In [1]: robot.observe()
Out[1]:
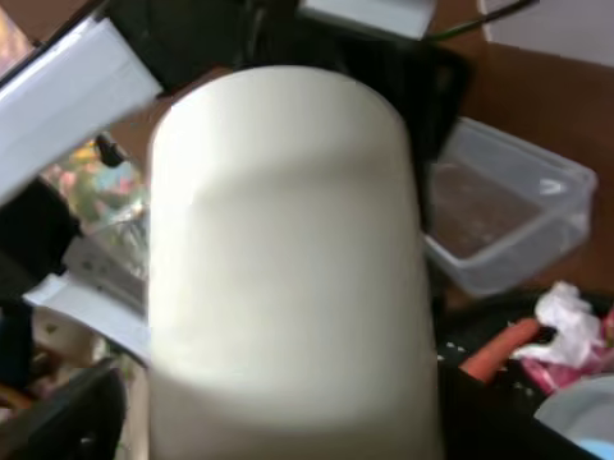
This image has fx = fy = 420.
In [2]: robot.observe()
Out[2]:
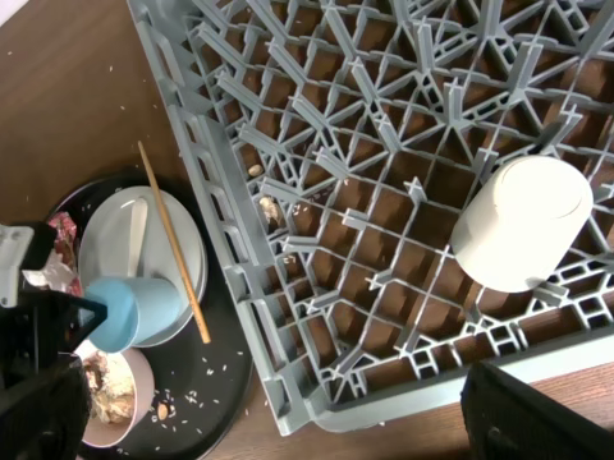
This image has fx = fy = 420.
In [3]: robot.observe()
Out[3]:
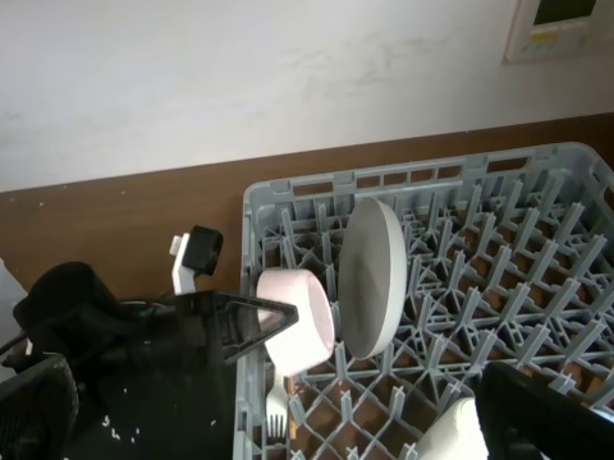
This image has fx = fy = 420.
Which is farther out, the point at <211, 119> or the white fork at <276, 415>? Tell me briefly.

The farther one is the point at <211, 119>.

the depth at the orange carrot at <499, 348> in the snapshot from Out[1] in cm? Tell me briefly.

Estimated at 47.3 centimeters.

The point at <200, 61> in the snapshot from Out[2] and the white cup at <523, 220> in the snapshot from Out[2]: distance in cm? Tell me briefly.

36.6 centimeters or so.

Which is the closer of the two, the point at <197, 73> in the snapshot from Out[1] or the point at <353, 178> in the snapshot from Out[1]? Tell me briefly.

That's the point at <353, 178> in the snapshot from Out[1].

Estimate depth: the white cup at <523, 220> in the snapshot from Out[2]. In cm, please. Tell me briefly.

About 26.8 centimeters from the camera.

